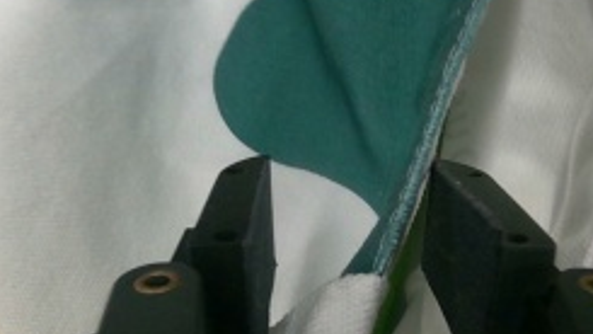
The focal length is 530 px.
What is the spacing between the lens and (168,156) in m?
0.17

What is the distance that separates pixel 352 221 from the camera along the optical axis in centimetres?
17.4

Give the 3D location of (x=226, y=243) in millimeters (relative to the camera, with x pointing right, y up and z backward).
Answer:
(-10, -11, -78)

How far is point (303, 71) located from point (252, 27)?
0.03 m

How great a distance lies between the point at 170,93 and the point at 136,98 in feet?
0.04

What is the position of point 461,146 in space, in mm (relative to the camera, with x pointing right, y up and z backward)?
(53, 6, -168)

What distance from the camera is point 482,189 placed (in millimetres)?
91

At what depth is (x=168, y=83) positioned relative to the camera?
180 mm

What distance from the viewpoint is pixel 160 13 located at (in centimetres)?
18.9

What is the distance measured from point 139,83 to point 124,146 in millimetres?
25

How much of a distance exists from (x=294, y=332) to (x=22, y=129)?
0.09 metres

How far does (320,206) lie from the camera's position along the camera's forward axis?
17.8cm

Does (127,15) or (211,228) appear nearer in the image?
(211,228)

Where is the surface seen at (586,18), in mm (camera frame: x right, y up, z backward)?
(90, 46, -164)

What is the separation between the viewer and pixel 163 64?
18.2cm

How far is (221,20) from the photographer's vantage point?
203 millimetres

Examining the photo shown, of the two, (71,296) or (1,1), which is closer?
(71,296)

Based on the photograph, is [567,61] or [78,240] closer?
[78,240]

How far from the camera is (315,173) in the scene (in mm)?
181

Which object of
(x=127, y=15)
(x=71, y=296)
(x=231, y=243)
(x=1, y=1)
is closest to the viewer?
(x=231, y=243)

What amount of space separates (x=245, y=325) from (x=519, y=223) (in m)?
0.04

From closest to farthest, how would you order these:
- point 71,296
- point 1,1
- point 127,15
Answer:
point 71,296
point 1,1
point 127,15

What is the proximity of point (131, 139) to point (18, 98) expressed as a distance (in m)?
0.03
